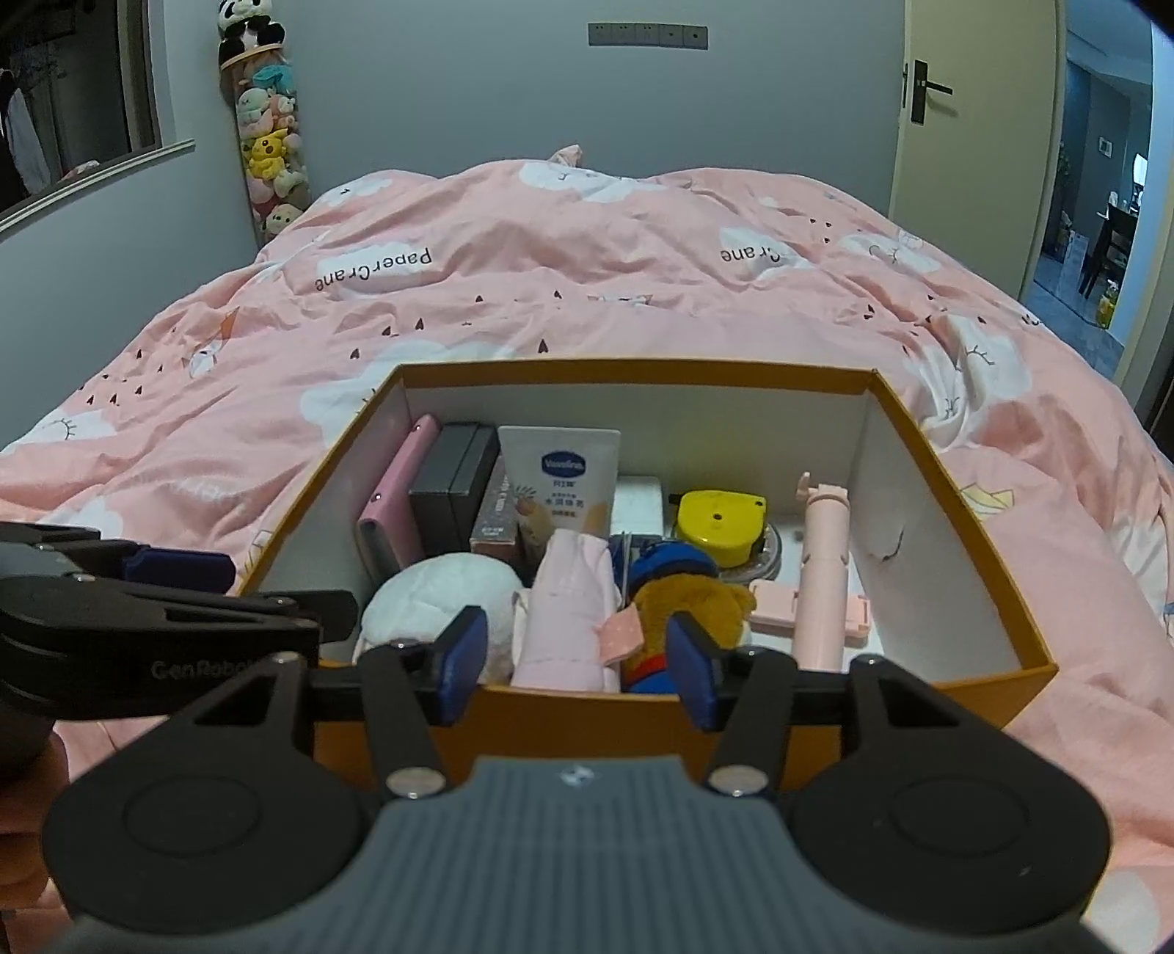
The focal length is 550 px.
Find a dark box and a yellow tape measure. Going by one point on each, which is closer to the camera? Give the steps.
Dark box: at (441, 488), depth ≈ 28.4 cm
Yellow tape measure: at (720, 525), depth ≈ 31.8 cm
Comparison: 28.4 < 31.8
Closer: dark box
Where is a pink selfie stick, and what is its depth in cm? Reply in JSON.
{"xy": [822, 580], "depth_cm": 27.4}
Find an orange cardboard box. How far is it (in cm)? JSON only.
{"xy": [954, 492], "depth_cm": 20.5}
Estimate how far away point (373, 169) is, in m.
1.88
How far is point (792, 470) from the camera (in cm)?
34.1
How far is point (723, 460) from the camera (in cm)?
34.2
